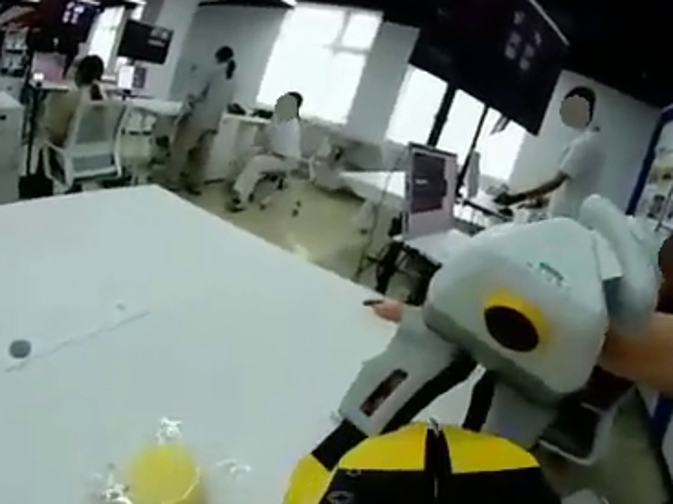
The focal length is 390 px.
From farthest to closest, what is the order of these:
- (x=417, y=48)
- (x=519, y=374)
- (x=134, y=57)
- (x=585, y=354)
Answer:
(x=134, y=57) > (x=417, y=48) > (x=519, y=374) > (x=585, y=354)

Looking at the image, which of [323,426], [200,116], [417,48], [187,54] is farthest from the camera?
[187,54]

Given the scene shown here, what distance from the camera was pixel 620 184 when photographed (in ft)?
11.667

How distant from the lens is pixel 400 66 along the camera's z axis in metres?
4.788

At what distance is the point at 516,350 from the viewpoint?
0.128m

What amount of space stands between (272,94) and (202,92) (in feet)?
7.806

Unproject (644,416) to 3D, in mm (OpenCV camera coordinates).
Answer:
(1956, 1146, 1798)

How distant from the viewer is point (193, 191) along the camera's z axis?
383.9 cm

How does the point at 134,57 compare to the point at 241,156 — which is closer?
the point at 134,57

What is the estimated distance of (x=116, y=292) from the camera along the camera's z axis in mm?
612

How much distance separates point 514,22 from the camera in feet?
2.623

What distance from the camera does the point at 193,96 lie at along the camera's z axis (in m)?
3.369

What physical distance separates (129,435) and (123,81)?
12.150 feet

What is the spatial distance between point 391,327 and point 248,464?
1.457ft

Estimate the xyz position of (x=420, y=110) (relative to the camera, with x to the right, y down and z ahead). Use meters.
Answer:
(1.047, -1.862, 4.793)

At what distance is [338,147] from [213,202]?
212.8 cm

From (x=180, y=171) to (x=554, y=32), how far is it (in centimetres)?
358.2

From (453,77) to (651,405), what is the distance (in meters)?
2.441

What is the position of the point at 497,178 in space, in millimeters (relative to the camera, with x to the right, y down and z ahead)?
(1935, -906, 4375)

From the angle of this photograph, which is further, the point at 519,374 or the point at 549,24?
the point at 549,24

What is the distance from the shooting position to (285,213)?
12.877 ft

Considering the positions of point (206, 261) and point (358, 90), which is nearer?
point (206, 261)

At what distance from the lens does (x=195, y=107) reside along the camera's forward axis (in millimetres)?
3402
